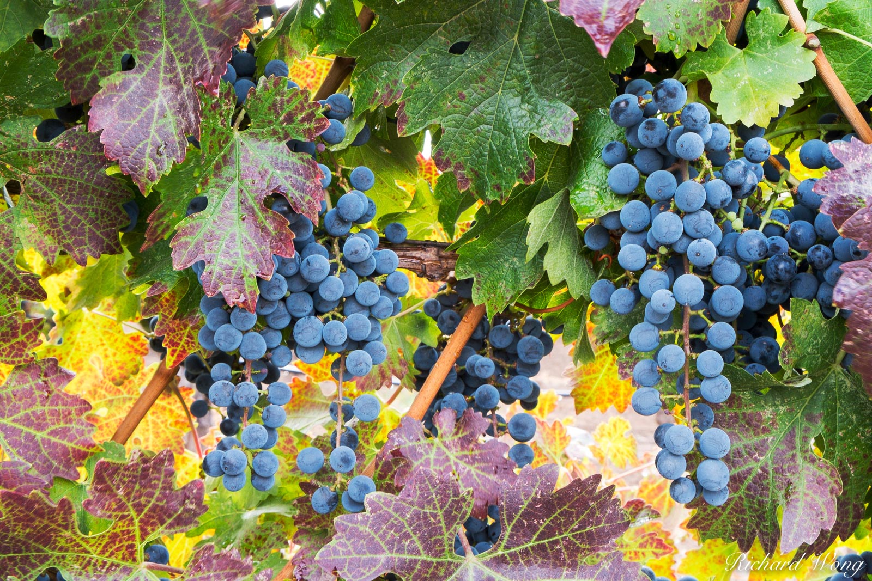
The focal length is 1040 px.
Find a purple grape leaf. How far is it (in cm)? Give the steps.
Pixel: (248, 188)
Edge pixels: (216, 293), (283, 78)
Apparent size = √((283 - 216)² + (293 - 78)²) = 225 px
Actual size ≈ 9.8 cm
Depth = focal length · actual size / apparent size = 1040 · 9.8 / 225 = 45.3 cm
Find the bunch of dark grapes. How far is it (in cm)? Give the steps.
Pixel: (301, 317)
Edge pixels: (259, 488), (350, 101)
Apparent size = √((350 - 259)² + (488 - 101)²) = 398 px
Actual size ≈ 18.2 cm
Depth = focal length · actual size / apparent size = 1040 · 18.2 / 398 = 47.6 cm
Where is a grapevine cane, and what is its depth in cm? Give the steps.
Pixel: (441, 367)
Edge pixels: (371, 476), (482, 305)
Apparent size = √((482 - 371)² + (476 - 305)²) = 204 px
Actual size ≈ 10.2 cm
Depth = focal length · actual size / apparent size = 1040 · 10.2 / 204 = 52.0 cm
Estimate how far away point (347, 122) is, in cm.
49.9
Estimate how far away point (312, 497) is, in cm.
47.7
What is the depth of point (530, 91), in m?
0.47
